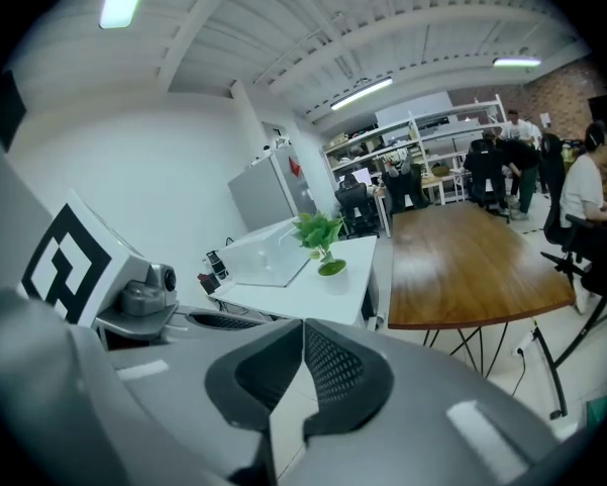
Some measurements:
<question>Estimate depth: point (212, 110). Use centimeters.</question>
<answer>108.9</answer>
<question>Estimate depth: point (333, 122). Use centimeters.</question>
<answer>294.3</answer>
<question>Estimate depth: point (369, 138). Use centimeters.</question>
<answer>275.2</answer>
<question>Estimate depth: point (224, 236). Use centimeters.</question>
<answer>118.3</answer>
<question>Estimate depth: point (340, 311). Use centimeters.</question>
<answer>42.4</answer>
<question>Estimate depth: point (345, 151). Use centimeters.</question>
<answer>312.8</answer>
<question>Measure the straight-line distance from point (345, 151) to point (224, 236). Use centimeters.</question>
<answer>327.0</answer>
